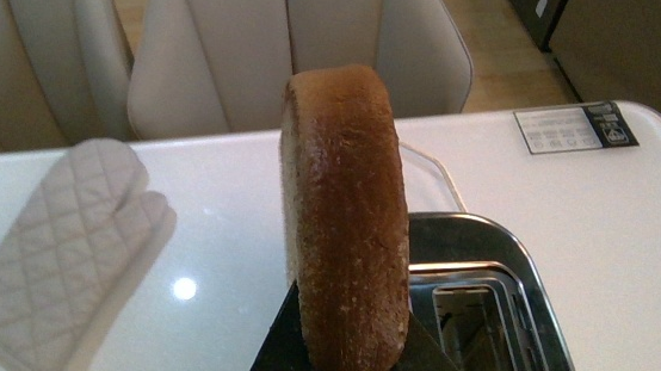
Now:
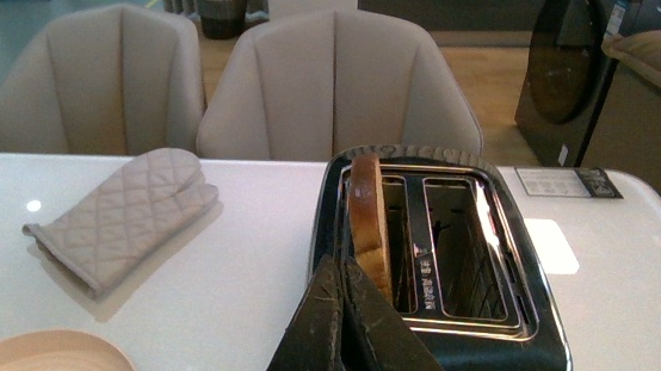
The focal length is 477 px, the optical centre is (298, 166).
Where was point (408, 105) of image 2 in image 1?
[381, 27]
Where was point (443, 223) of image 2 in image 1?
[454, 313]
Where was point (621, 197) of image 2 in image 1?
[636, 144]
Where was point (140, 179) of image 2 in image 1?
[67, 199]
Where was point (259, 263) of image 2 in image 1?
[230, 297]
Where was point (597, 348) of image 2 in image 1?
[614, 368]
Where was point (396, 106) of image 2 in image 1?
[366, 30]
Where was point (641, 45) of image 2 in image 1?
out of view
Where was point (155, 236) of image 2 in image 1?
[100, 290]
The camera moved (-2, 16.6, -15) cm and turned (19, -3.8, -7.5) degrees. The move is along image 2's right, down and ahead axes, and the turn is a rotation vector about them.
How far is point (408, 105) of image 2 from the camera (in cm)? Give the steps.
Same point in image 1: (381, 27)
Lens distortion: small
Corrected for the turn = (381, 27) rotated by (-19, 3.8, 7.5) degrees = (418, 201)
Shift in y = 201 - 105 = 96 px
Pixels from centre = 201 - 166 = 35 px
Depth = (focal length · move down - pixels from centre · move ahead) / shift = (477 · 16.6 - 35 · (-15)) / 96 = (7918.2 - (-525)) / 96 = 8443.2 / 96 = 88.0 cm
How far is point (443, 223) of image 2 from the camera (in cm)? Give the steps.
Same point in image 1: (454, 313)
Lens distortion: small
Corrected for the turn = (454, 313) rotated by (-19, 3.8, 7.5) degrees = (487, 549)
Shift in y = 549 - 223 = 326 px
Pixels from centre = 549 - 166 = 383 px
Depth = (focal length · move down - pixels from centre · move ahead) / shift = (477 · 16.6 - 383 · (-15)) / 326 = (7918.2 - (-5745)) / 326 = 13663.2 / 326 = 41.9 cm
